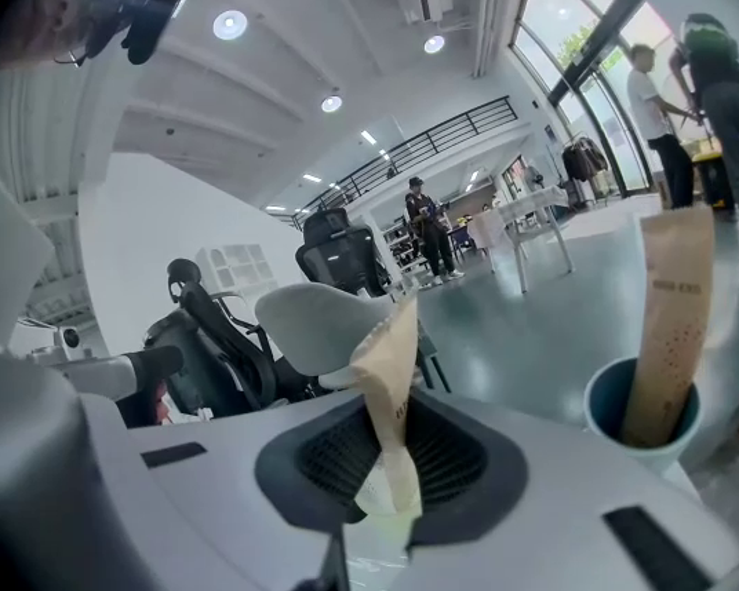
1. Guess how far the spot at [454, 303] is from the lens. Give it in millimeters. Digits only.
2146
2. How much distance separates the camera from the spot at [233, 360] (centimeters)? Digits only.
91.5
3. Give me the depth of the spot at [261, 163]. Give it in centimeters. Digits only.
616.3
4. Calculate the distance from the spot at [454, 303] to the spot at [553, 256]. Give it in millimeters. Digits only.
1287
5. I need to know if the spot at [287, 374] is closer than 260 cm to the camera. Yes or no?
Yes.
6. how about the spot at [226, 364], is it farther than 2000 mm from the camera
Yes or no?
No.
